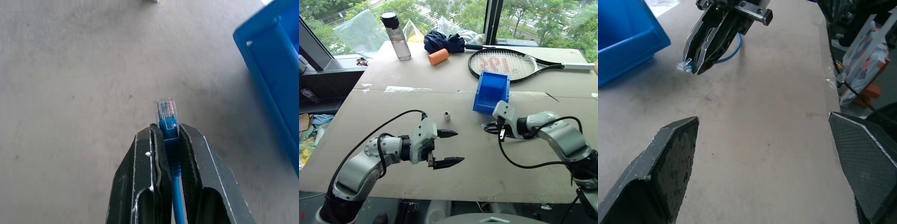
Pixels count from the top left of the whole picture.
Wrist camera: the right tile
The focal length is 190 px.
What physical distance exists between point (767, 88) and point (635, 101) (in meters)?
0.169

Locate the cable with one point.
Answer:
(734, 54)

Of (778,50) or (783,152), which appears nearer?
(783,152)

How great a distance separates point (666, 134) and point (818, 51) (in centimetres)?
36.5

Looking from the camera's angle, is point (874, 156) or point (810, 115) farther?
point (810, 115)

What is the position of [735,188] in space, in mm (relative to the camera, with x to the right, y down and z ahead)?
(-11, 67, 163)

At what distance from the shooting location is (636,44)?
0.737 feet

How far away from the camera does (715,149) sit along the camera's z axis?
0.610 feet

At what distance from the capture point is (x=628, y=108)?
20.6cm

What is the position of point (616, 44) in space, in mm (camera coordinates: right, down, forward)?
(-153, -80, 211)

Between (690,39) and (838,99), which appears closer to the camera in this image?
(690,39)

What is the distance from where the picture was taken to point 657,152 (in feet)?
0.208

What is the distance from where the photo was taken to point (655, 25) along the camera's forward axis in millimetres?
226

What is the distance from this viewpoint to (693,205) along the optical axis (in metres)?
0.149

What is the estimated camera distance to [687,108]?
8.61 inches

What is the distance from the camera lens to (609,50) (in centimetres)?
20.8

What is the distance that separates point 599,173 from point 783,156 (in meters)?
0.168
